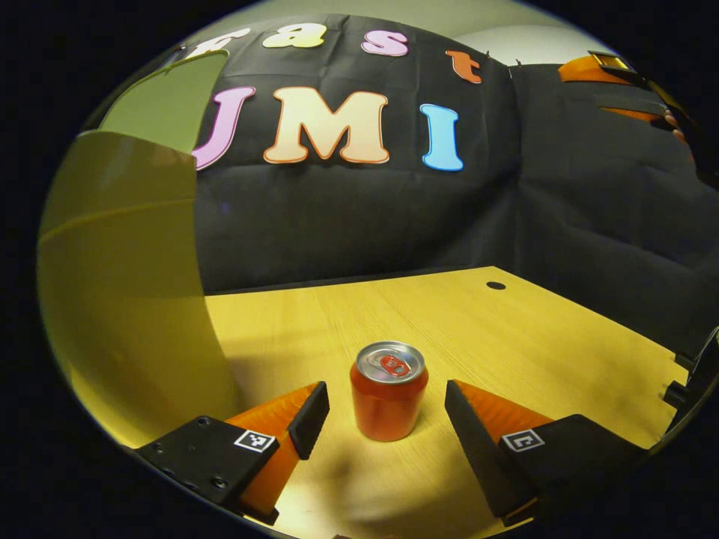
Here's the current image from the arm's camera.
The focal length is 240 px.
Operator: Which of point 528,343 or point 556,189 is the shorter distance from the camera?
Robot: point 528,343
Operator: Which of point 237,293 or point 468,311 is the shorter distance from the camera?
Robot: point 468,311
Operator: Which of point 353,256 or point 580,334 is the shorter distance from the camera?
Robot: point 580,334
